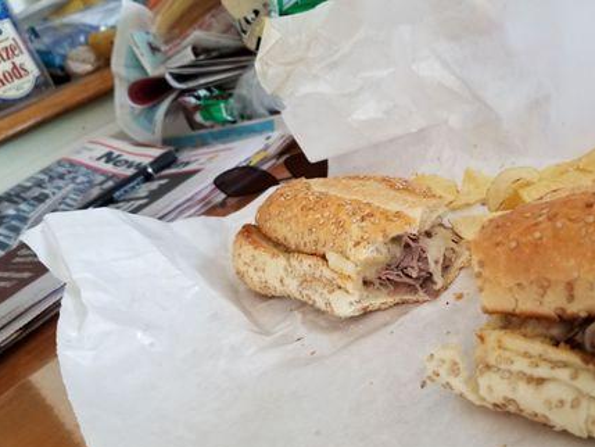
The true width of the sandwich located at (350, 243) is seventy-two millimetres.
The physical length of the sandwich located at (350, 243) comes to roughly one hundred twenty millimetres.
The distance separating the sandwich located at (350, 243) and the bun top half located at (347, 214) is roughly twenty millimetres.
